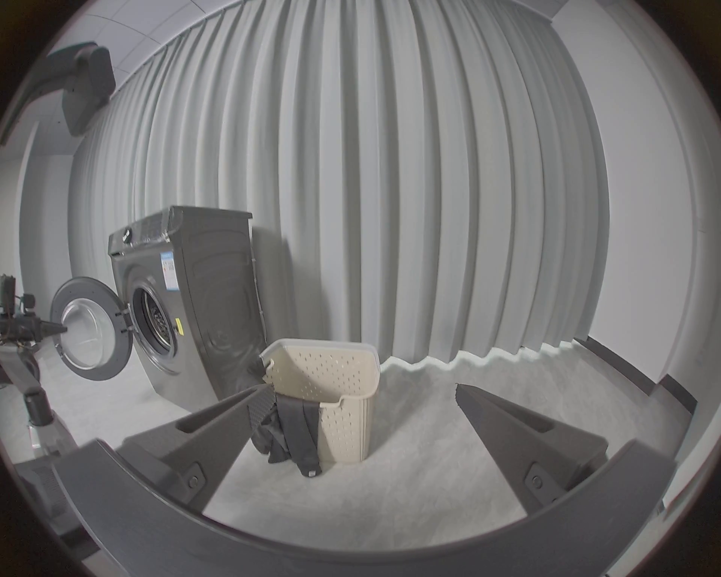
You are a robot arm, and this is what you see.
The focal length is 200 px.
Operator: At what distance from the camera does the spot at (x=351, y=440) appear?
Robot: Close to 489 mm.
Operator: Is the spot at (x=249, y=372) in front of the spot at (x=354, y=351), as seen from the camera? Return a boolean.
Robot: true
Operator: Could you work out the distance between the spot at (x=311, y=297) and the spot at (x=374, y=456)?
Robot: Roughly 783 mm in a straight line.
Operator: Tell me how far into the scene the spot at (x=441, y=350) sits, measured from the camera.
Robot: Looks like 1040 mm.
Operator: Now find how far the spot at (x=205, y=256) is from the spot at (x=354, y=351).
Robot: Close to 611 mm.
